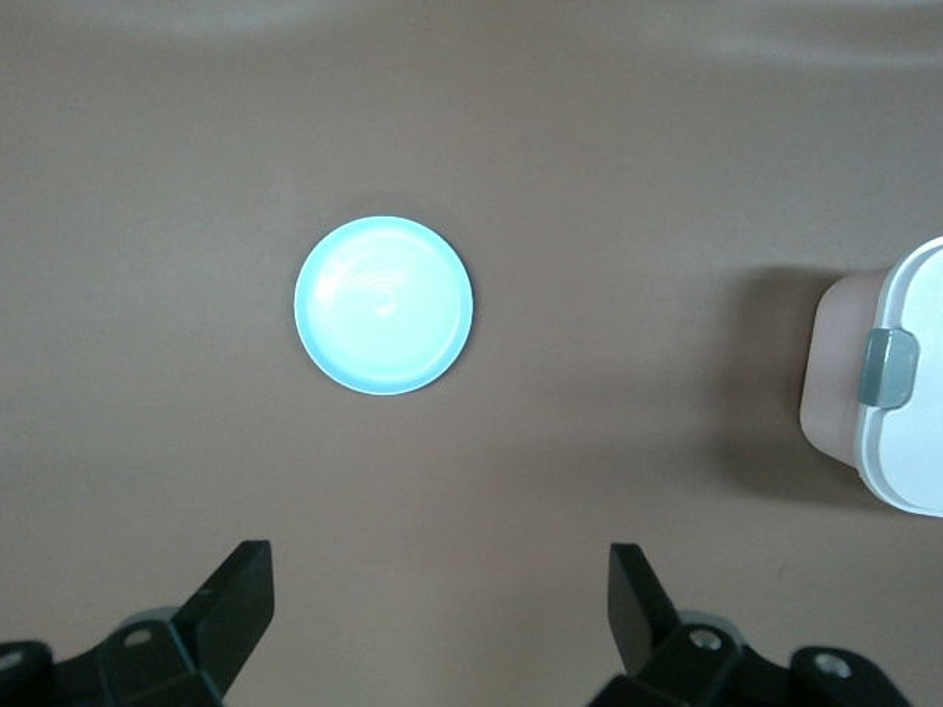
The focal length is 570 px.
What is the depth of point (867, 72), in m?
0.598
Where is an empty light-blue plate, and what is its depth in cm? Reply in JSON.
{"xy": [385, 305], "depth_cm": 60.4}
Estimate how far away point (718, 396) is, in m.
0.623
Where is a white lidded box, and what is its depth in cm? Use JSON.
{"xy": [899, 399], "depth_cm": 46.6}
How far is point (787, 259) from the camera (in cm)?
61.2
